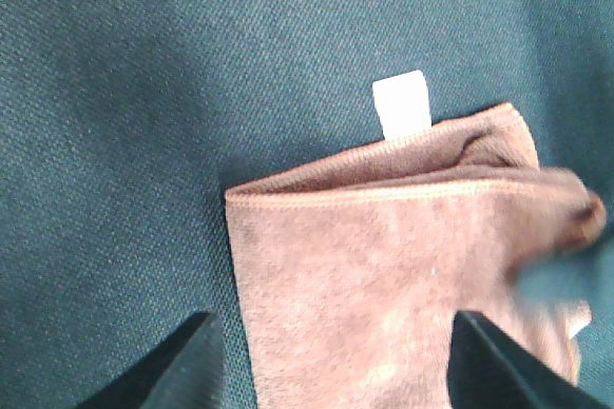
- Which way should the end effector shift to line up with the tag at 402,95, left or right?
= right
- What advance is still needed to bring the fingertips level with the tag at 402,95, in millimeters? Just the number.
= 142
